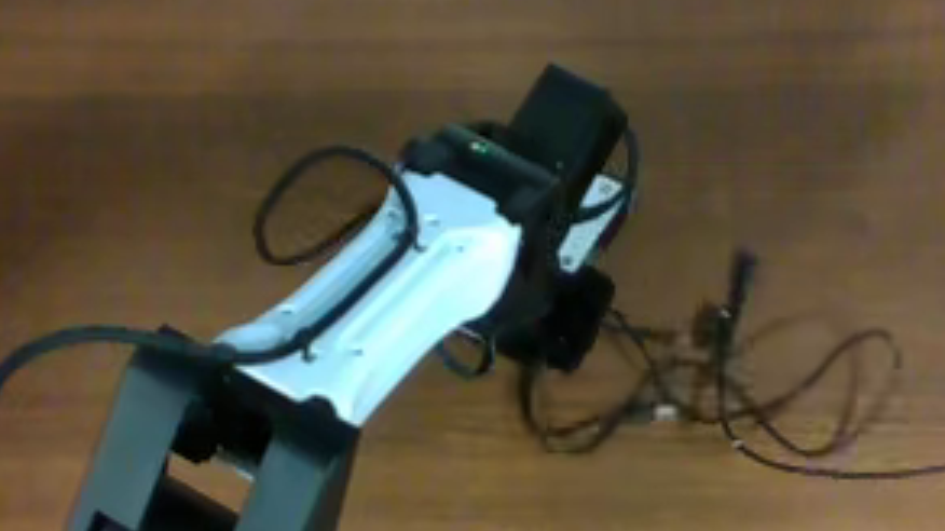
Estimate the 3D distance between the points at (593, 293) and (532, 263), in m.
0.157
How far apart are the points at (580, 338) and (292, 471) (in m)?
0.361
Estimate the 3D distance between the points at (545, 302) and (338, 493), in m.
0.310
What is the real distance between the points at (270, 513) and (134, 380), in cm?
7.2
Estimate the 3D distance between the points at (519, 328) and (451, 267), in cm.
21.5
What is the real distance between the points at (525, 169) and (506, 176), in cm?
1.3
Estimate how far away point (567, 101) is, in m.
0.774
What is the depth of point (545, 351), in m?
0.871
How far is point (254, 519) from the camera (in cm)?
54.8
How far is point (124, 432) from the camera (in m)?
0.558
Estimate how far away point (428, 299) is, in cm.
62.8
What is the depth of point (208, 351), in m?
0.559
